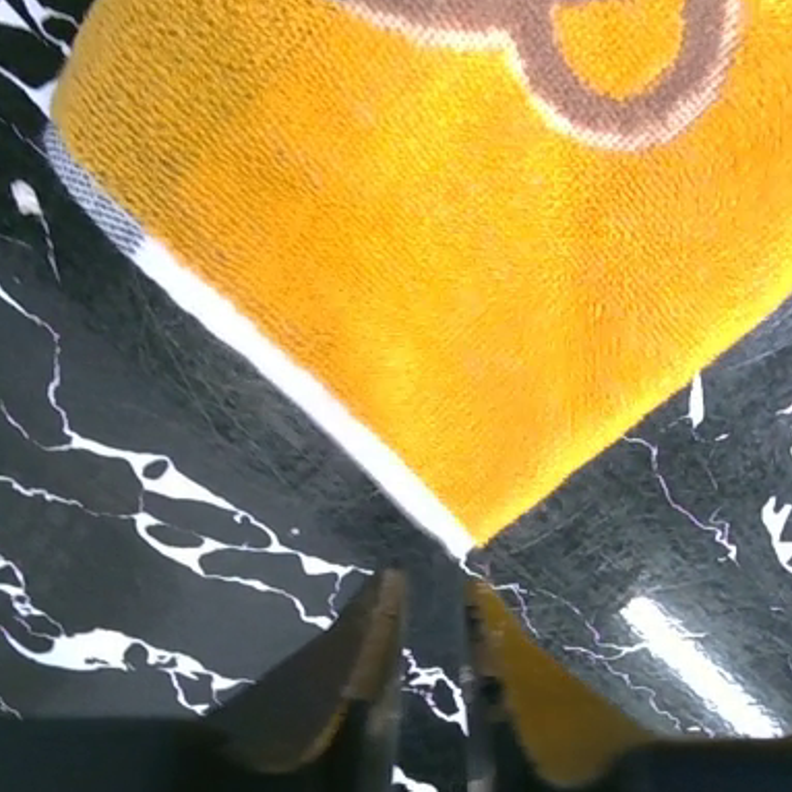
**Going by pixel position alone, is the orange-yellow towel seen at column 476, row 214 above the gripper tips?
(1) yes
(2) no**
1

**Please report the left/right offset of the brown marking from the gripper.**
right 1.5 cm

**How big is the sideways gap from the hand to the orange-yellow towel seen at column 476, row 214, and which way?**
right 0.8 cm

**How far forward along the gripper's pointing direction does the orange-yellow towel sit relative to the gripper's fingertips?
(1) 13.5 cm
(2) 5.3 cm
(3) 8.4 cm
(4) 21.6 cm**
2

